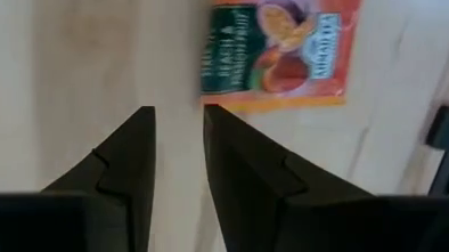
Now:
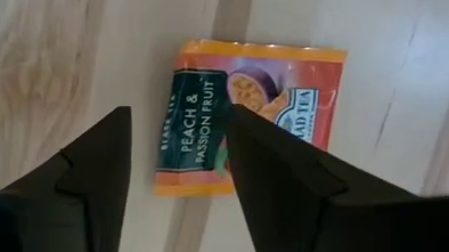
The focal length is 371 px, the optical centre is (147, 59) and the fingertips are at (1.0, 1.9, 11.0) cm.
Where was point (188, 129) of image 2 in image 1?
[225, 56]
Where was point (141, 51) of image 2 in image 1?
out of view
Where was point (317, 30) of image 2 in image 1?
out of view
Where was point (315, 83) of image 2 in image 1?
[337, 7]
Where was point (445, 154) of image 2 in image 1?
out of view
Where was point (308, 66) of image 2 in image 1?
out of view
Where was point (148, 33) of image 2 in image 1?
out of view
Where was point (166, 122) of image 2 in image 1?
[206, 52]
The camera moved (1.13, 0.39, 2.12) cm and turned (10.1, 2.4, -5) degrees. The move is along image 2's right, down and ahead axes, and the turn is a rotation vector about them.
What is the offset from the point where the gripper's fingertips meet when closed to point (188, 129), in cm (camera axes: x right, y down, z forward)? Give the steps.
Match in image 1: (225, 56)
Lens distortion: small
With the camera's turn undone = (225, 56) rotated by (-10.1, -2.4, 5) degrees = (207, 128)
Disparity in x = 207 - 188 = 19 px
Pixels from centre = 207 - 147 = 60 px
Depth = (focal length · move right - pixels from centre · move ahead) / disparity = (371 · 1.13 - 60 · 2.12) / 19 = (419.23 - 127.2) / 19 = 292.03 / 19 = 15.4 cm
Right of the camera = (x - centre x) · depth / focal length = (188 - 147) · 15.4 / 371 = 1.7 cm
Down from the camera = (y - centre y) · depth / focal length = (129 - 59) · 15.4 / 371 = 2.9 cm
Offset = (right, down, depth) - fingertips = (1.7, 2.9, 15.4) - (1.0, 1.9, 11.0) = (0.7, 1.0, 4.4) cm
Between the fingers? no
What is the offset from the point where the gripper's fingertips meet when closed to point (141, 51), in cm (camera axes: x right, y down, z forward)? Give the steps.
Match in image 1: out of view, so can't triangulate
Depth by eye ≈ 14.6 cm
Right of the camera = (x - centre x) · depth / focal length = (141 - 147) · 14.6 / 371 = -0.2 cm
Down from the camera = (y - centre y) · depth / focal length = (51 - 59) · 14.6 / 371 = -0.3 cm
Offset = (right, down, depth) - fingertips = (-0.2, -0.3, 14.6) - (1.0, 1.9, 11.0) = (-1.2, -2.2, 3.6) cm
Between the fingers? no
